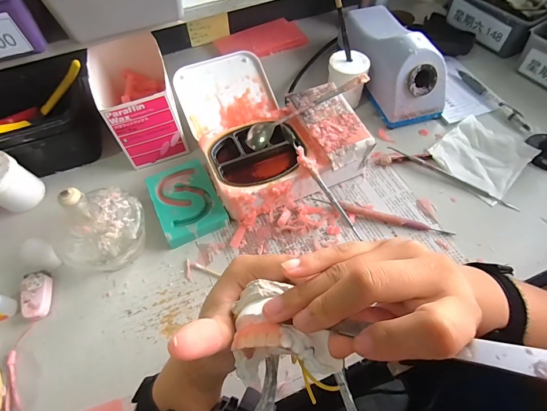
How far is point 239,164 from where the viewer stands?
0.400 metres

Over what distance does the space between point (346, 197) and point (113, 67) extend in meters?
0.399

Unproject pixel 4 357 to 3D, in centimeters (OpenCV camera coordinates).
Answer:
(-26.2, 14.8, 31.9)

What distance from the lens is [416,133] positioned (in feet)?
1.564

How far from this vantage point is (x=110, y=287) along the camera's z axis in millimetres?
364

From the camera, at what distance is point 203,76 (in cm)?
45.6

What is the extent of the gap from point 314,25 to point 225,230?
467 millimetres

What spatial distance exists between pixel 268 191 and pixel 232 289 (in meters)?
0.170

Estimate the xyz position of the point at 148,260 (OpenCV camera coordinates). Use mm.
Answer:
(-145, 63, 380)

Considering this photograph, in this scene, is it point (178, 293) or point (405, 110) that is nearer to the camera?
point (178, 293)

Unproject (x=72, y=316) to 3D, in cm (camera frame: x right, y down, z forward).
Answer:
(-21.2, 11.7, 34.5)

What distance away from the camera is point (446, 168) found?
430 millimetres

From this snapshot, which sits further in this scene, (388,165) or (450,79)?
(450,79)

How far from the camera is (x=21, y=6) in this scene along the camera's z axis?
13.43 inches

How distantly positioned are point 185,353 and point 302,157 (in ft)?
0.849

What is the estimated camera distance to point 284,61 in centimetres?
58.7

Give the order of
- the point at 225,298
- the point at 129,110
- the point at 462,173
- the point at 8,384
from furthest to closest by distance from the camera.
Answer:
the point at 462,173, the point at 129,110, the point at 8,384, the point at 225,298

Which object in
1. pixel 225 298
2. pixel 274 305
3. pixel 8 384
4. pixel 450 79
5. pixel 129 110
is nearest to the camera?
pixel 274 305

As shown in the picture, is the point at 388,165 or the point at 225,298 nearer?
the point at 225,298

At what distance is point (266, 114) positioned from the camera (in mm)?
425

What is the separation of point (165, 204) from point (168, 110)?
0.116m

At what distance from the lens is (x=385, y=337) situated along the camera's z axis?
0.144m

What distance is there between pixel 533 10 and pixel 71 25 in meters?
0.694
